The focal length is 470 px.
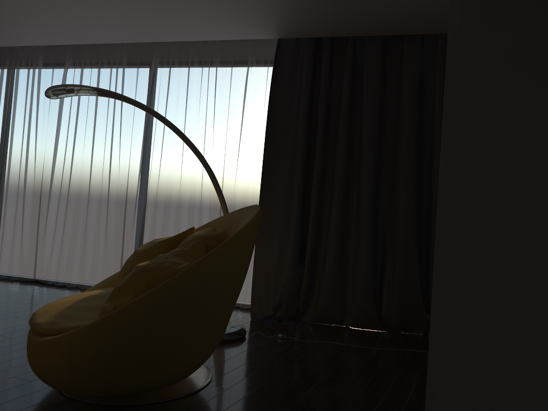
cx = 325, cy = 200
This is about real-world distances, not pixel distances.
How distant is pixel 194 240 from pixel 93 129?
3262 mm

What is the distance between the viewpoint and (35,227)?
5251 mm

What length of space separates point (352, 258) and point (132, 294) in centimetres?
232

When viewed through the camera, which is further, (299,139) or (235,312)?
(235,312)

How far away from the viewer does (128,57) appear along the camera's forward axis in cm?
509

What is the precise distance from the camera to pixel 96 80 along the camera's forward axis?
5203mm

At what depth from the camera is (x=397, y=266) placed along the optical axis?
156 inches

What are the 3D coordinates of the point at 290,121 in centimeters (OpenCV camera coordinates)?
(-32, -72, 427)

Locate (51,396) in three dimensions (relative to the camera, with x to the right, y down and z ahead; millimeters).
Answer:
(-1330, 945, 2277)

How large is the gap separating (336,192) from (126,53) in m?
2.88

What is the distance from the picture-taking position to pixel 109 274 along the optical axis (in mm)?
4986

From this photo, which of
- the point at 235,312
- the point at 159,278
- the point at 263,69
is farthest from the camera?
the point at 263,69

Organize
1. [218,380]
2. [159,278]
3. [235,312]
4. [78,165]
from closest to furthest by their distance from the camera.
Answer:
[159,278]
[218,380]
[235,312]
[78,165]

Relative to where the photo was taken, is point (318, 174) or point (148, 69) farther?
point (148, 69)

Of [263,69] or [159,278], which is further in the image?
[263,69]

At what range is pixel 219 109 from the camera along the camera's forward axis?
4814 mm

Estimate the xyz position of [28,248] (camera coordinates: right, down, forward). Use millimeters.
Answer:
(-3324, 534, 5266)

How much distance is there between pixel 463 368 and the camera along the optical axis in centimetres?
65

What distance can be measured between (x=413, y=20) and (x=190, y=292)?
105 inches

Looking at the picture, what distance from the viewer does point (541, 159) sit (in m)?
0.64

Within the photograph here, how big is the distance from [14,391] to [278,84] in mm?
3022

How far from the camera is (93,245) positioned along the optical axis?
509cm

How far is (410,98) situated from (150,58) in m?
2.88
